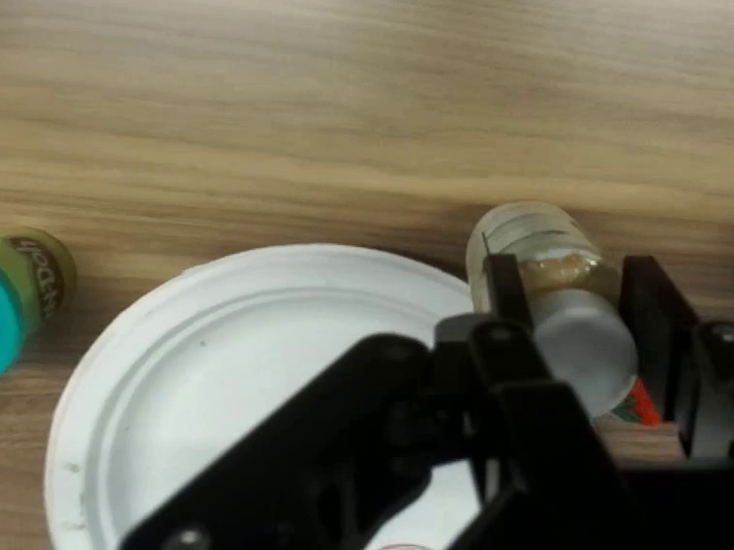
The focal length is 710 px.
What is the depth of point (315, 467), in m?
0.093
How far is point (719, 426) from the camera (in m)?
0.109
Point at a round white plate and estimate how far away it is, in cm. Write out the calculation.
Position in the image: (215, 348)
Opposite edges: (44, 477), (389, 254)
Apparent size = sqrt((389 - 44)^2 + (477 - 254)^2) = 411 px
Actual size: about 16.2 cm
Distance = focal length * actual size / apparent size = 710 * 16.2 / 411 = 28.0 cm
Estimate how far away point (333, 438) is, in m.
0.098
